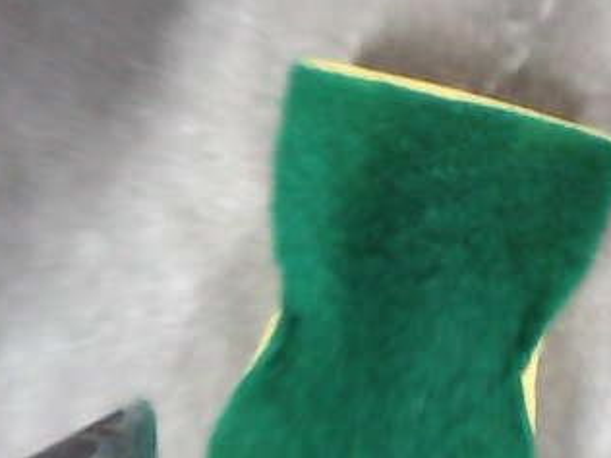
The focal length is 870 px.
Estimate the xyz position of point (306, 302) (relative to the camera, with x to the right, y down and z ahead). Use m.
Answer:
(0.000, 0.014, 0.172)

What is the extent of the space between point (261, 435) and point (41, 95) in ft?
0.326

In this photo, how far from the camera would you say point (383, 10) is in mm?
199

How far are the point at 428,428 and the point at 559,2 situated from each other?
0.322ft

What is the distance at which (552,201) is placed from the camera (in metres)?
0.158

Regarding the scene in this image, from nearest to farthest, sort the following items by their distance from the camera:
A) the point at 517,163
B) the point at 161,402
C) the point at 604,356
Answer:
the point at 517,163 < the point at 604,356 < the point at 161,402

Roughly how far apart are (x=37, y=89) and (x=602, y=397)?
0.150 meters

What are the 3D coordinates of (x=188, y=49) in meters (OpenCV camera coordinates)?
(-0.027, -0.042, 0.210)

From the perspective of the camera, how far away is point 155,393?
213 mm

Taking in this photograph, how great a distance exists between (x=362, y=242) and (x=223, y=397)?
0.065 metres

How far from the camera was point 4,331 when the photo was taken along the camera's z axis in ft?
0.724

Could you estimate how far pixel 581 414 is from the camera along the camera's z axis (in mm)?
191

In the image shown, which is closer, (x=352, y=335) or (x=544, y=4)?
(x=352, y=335)

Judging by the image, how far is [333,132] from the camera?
0.163 meters

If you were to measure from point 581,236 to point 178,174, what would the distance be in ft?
0.318

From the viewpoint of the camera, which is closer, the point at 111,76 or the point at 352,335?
the point at 352,335

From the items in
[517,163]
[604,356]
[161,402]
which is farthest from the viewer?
[161,402]

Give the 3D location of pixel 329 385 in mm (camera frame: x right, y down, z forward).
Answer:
(5, 30, 169)

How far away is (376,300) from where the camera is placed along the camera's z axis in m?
0.165

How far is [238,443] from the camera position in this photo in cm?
17.5

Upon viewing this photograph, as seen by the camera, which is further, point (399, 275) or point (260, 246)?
point (260, 246)

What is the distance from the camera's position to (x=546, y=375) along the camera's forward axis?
193 millimetres

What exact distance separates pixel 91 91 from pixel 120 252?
38 millimetres
